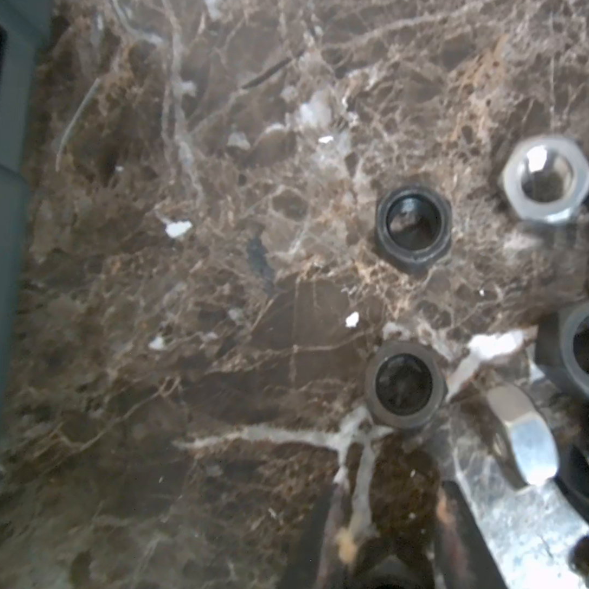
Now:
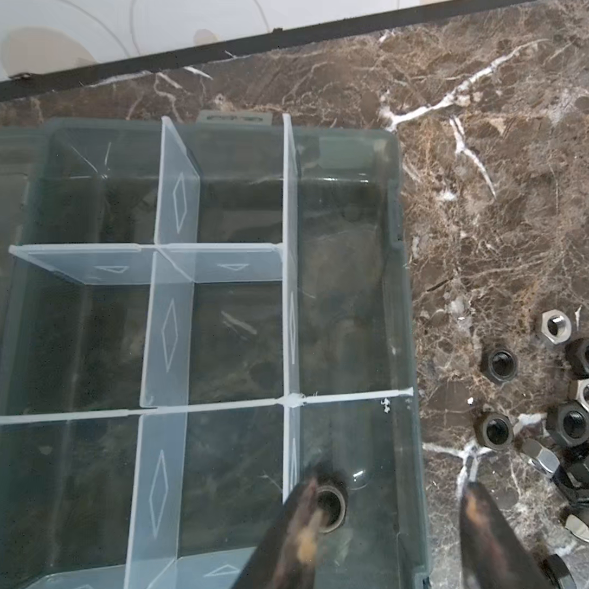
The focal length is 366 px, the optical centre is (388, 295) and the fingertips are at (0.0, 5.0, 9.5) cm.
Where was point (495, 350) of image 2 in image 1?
[395, 198]
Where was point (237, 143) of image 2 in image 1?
out of view
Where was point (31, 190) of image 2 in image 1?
out of view
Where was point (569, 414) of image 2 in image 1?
out of view
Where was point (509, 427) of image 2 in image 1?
[439, 371]
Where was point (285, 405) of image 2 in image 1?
out of view
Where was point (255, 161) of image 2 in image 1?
out of view
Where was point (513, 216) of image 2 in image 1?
out of view
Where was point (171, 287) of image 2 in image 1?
out of view
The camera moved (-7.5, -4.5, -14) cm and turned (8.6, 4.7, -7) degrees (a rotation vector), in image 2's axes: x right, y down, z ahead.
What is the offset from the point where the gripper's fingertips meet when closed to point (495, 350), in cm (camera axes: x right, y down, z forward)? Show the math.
Match in image 1: (395, 198)
Lens distortion: small
With the camera's turn undone = (395, 198) rotated by (-8.6, -4.7, 7) degrees = (373, 255)
Parallax in x = 373 − 495 = -122 px
Pixels from centre = 373 − 388 = -15 px
Depth = (focal length × move right − pixels from centre × move ahead) / parallax = (366 × (-7.5) − (-15) × (-14)) / (-122) = (-2745 − 210) / (-122) = -2955 / (-122) = 24.2 cm
Right of the camera ≈ 7.1 cm
Down from the camera ≈ 3.4 cm
From the fingertips = (right, down, depth) − fingertips = (7.1, 3.4, 24.2) − (0.0, 5.0, 9.5) = (7.1, -1.6, 14.7) cm
Between the fingers? no
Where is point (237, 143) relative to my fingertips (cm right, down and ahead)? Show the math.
Match in image 1: out of view, so can't triangulate
Estimated depth ≈ 22.2 cm
Right of the camera ≈ -9.1 cm
Down from the camera ≈ -8.6 cm
From the fingertips = (right, down, depth) − fingertips = (-9.1, -8.6, 22.2) − (0.0, 5.0, 9.5) = (-9.1, -13.6, 12.7) cm
Between the fingers? no
